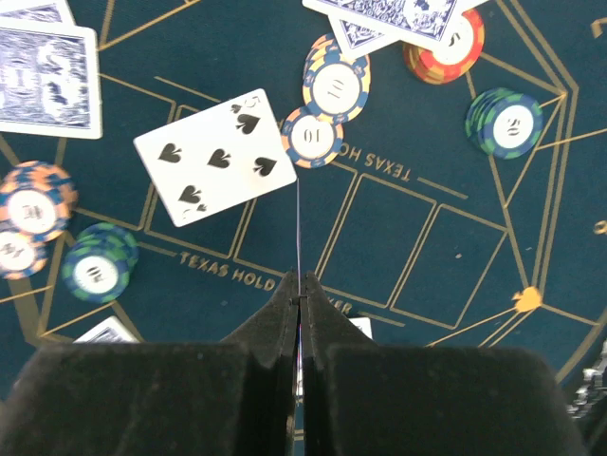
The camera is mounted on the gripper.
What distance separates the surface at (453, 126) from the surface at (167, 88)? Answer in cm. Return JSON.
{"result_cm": 18.9}
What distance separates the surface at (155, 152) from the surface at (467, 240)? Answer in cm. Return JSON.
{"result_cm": 22.9}
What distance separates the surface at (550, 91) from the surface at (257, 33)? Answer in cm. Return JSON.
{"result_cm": 19.9}
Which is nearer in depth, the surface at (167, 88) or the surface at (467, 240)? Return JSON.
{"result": "surface at (167, 88)"}
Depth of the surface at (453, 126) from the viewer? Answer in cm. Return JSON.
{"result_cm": 25.1}
